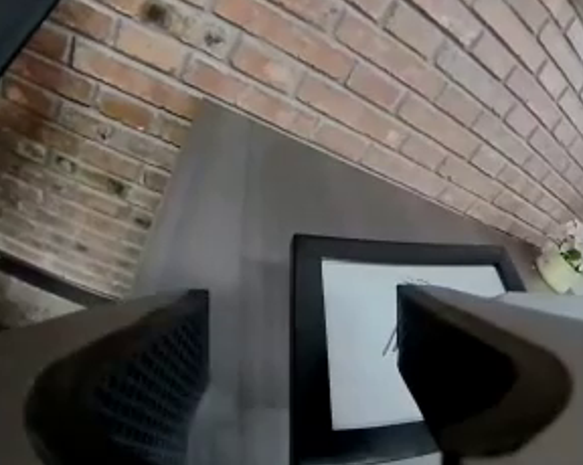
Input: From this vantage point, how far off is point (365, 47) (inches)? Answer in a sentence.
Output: The camera is separated from point (365, 47) by 16.4 in.
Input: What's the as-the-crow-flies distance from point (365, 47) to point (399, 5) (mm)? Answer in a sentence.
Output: distance from point (365, 47) to point (399, 5) is roughly 91 mm
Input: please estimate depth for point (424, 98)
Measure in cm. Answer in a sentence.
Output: The distance from the camera to point (424, 98) is 49.5 cm.
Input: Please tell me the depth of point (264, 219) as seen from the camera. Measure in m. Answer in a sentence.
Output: The range from the camera to point (264, 219) is 0.339 m.
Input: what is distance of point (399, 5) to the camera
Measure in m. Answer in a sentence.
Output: From the lens, point (399, 5) is about 0.369 m away.
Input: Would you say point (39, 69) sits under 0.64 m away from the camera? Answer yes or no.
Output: yes
